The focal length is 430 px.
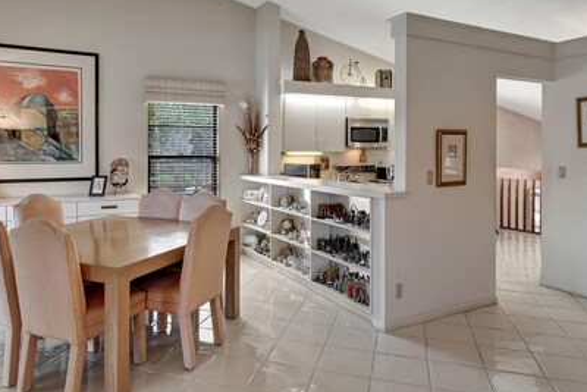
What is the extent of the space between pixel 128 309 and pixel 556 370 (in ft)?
8.05

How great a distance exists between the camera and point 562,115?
3917 millimetres

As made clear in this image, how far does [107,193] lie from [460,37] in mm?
3722

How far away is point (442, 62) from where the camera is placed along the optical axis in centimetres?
323

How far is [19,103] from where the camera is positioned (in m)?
4.07

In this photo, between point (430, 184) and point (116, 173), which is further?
point (116, 173)

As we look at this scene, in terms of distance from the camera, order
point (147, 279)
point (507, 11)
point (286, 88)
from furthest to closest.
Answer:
point (286, 88) > point (507, 11) > point (147, 279)

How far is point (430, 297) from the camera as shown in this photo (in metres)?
3.39

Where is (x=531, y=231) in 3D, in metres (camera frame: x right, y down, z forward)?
(3.62, 0.51, 6.78)

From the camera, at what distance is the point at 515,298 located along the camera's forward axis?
12.7 ft

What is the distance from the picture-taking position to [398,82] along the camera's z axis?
10.4 feet

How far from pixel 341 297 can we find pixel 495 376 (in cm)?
134

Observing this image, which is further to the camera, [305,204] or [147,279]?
[305,204]

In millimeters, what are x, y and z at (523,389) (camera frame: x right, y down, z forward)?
(1222, 1023, 2456)

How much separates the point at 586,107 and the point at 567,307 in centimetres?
168

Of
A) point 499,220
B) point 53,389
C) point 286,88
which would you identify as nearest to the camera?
point 53,389

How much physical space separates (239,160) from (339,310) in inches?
95.0

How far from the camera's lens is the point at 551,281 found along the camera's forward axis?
4.15m

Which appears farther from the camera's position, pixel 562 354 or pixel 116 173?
pixel 116 173

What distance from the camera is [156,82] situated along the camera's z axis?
4.66m

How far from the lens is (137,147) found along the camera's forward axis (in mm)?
4728

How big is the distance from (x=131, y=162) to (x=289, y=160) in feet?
6.62

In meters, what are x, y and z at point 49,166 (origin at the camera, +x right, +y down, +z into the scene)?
(-2.49, -0.31, 4.28)
